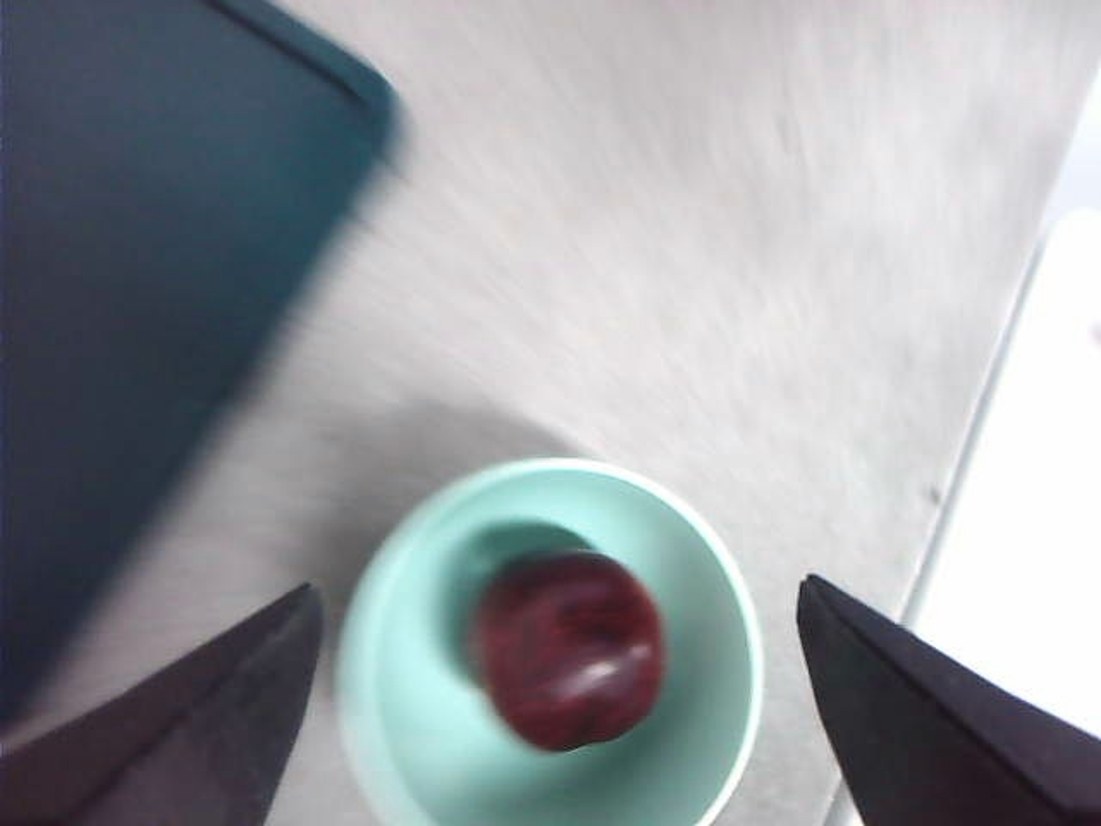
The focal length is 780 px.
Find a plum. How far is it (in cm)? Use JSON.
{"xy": [572, 647], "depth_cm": 22.5}
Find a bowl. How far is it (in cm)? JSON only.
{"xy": [393, 642], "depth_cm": 24.3}
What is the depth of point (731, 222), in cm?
32.7
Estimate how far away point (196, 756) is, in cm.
8.8
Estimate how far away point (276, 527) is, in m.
0.266
